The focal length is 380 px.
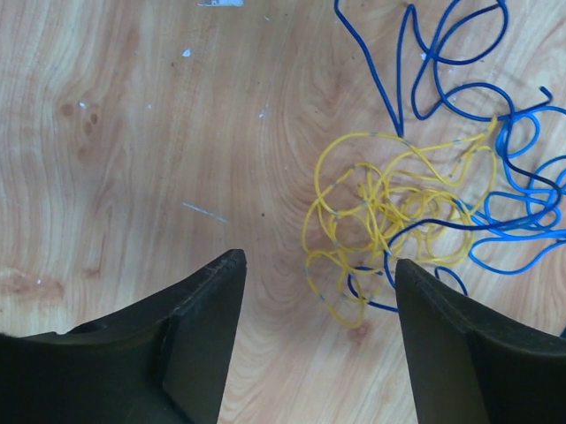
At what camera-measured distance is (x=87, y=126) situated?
0.18m

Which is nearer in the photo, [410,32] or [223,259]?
[223,259]

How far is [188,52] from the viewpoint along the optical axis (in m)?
0.17

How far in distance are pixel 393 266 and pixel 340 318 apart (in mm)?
41

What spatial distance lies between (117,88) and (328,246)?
0.12 meters

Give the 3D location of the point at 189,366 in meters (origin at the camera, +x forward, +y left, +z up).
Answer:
(0.094, 0.022, -0.037)

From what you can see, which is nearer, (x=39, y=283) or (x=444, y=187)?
(x=444, y=187)

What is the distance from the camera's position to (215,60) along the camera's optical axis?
0.548 feet

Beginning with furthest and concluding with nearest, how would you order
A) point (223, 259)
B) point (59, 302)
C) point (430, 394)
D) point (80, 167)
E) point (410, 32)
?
point (59, 302) > point (80, 167) > point (410, 32) > point (223, 259) > point (430, 394)

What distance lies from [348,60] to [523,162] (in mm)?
99

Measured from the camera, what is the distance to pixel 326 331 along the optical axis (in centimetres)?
20.7

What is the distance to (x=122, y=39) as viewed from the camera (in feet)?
0.54

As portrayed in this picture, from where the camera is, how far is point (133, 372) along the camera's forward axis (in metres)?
0.07

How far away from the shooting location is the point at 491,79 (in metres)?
0.16

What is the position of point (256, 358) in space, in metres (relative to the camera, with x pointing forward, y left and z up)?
(0.213, 0.014, -0.081)

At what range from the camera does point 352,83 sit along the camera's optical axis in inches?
6.60

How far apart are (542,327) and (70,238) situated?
0.26 metres
